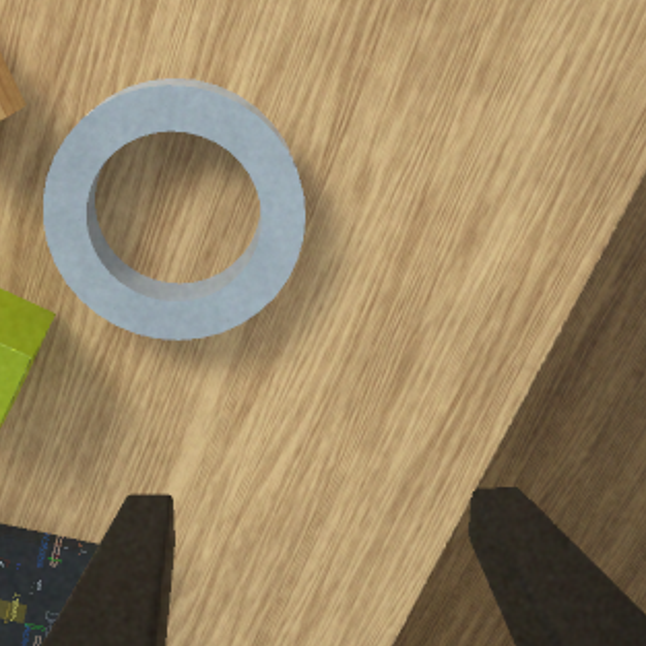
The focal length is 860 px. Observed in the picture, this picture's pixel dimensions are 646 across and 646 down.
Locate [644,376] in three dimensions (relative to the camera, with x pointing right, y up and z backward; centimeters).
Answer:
(45.0, -7.5, -128.3)

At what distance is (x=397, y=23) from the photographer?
1.208 feet

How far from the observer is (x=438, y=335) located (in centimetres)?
42.5

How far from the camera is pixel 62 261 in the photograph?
36.9cm

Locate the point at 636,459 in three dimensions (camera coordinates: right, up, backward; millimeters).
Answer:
(455, -199, -1335)

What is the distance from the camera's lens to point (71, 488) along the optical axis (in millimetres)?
441

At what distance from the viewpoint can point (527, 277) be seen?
0.42 metres

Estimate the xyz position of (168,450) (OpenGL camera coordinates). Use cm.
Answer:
(-8.0, -6.5, -43.7)

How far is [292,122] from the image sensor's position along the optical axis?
0.38 m

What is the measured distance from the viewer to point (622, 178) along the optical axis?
40.3 cm

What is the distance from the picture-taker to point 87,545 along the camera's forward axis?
45.1cm

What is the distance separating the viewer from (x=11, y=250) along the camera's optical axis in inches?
15.34
